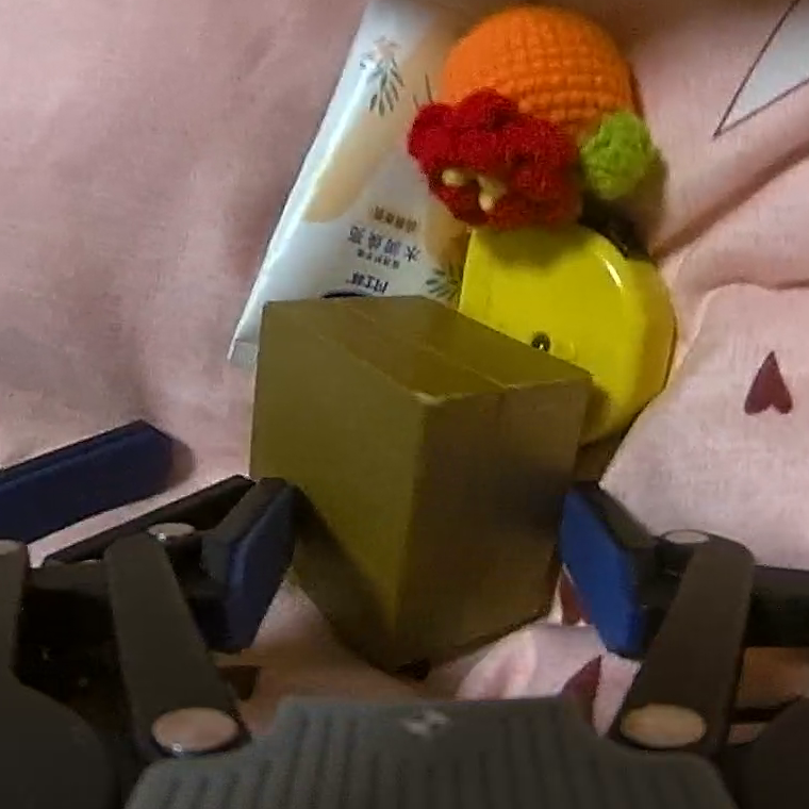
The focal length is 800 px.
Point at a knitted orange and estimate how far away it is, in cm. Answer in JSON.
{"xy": [554, 65], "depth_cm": 14.4}
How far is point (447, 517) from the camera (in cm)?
11.6
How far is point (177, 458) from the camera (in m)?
0.18
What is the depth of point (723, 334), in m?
0.14
